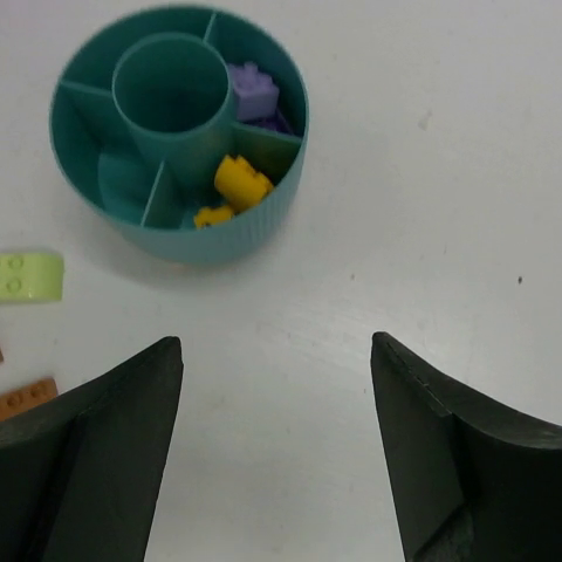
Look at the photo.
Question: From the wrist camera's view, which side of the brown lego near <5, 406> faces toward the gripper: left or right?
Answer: right

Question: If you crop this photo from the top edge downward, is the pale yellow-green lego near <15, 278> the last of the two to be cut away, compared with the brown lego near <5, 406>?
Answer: no

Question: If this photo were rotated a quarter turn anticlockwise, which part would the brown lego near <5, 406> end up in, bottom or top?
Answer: bottom

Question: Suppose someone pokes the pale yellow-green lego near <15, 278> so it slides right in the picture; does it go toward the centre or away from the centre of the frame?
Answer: toward the centre

